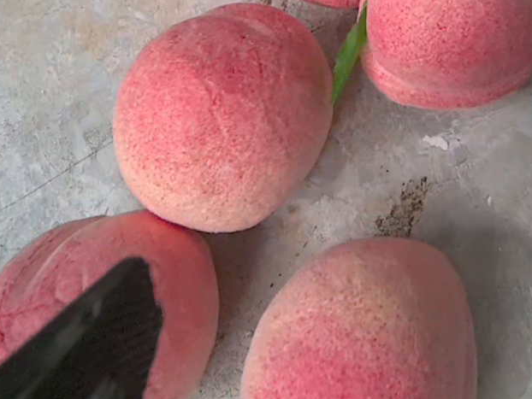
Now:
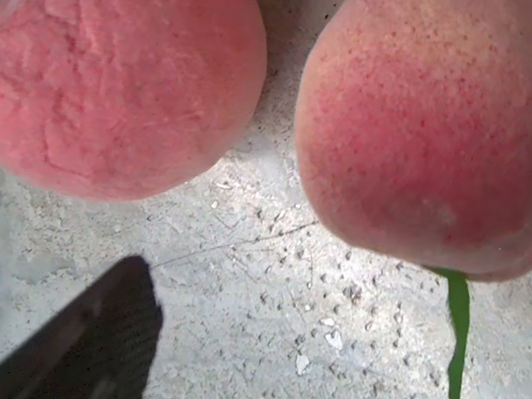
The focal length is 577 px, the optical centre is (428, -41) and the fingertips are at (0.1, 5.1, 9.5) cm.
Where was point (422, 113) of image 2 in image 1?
[343, 363]
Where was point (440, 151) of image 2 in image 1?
[353, 396]
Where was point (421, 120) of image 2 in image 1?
[342, 369]
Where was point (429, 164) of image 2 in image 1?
out of view
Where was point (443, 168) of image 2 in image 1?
out of view
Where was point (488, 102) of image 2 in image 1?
[391, 358]
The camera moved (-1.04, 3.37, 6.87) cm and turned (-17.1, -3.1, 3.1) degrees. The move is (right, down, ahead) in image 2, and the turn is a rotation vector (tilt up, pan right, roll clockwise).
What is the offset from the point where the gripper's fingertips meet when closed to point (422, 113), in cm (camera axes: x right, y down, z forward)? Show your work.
Match in image 1: (343, 363)
Lens distortion: small, but non-square pixels can throw off triangulation
Estimated depth ~ 12.0 cm
Right of the camera ~ -0.1 cm
Down from the camera ~ 3.0 cm
From the fingertips = (right, down, depth) - fingertips = (-0.1, 3.0, 12.0) - (0.1, 5.1, 9.5) = (-0.2, -2.1, 2.5) cm
Is that point where the fingertips would close? no
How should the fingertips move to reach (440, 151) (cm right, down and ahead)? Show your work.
Match in image 1: (353, 396)
Lens distortion: small, but non-square pixels can throw off triangulation
Estimated depth ~ 11.9 cm
Right of the camera ~ 0.2 cm
Down from the camera ~ 3.7 cm
From the fingertips = (right, down, depth) - fingertips = (0.2, 3.7, 11.9) - (0.1, 5.1, 9.5) = (0.1, -1.4, 2.4) cm
Is that point where the fingertips would close? no
